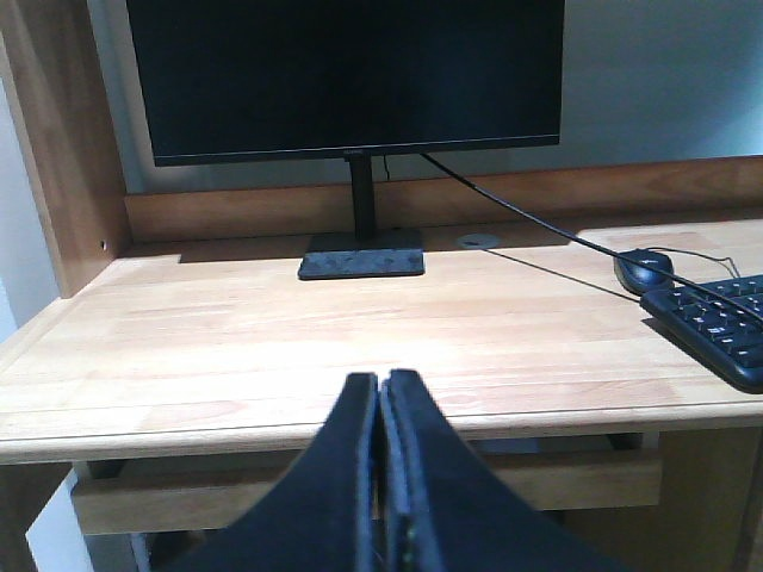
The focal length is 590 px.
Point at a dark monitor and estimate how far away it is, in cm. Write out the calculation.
Location: (345, 73)
Edge pixels: (150, 132), (558, 132)
Apparent span = 558 − 150 = 408 px
Real span ≈ 53.6 cm
Depth = focal length × real span / apparent span = 590 × 53.6 / 408 = 77.5 cm
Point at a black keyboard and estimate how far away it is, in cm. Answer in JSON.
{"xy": [715, 333], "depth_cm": 54.8}
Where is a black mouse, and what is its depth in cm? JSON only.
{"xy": [641, 269], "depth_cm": 71.1}
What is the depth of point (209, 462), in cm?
54.2
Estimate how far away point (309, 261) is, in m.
0.852
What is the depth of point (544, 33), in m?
0.740
